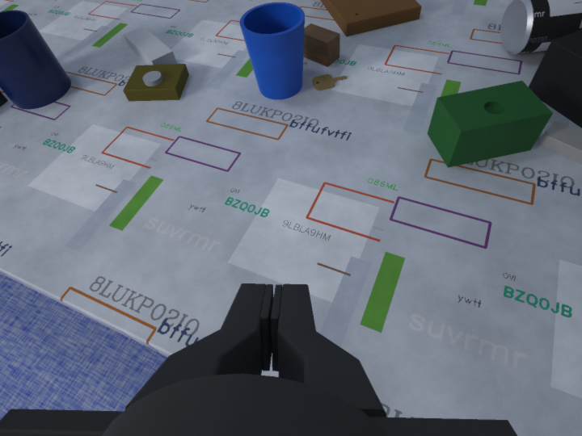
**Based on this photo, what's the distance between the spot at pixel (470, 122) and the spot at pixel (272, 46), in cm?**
22.1

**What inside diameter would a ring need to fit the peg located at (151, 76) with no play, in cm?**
2.4

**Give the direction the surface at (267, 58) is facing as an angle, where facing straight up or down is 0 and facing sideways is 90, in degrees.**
85

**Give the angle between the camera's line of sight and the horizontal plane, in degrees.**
55

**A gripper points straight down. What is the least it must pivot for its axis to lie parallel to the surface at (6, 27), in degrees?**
0

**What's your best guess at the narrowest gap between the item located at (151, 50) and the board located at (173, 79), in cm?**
0.5

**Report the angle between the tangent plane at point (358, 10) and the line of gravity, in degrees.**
90

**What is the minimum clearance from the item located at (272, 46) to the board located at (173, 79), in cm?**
10.3

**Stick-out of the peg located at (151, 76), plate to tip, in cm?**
0.7

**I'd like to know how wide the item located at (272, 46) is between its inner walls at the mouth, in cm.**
6.5

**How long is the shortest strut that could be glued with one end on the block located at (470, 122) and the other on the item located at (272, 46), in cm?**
16.5

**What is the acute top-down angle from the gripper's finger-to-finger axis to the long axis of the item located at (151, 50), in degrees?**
50

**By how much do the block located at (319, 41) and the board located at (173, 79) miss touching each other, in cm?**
15.9

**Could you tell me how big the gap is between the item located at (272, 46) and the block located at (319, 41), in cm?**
3.5

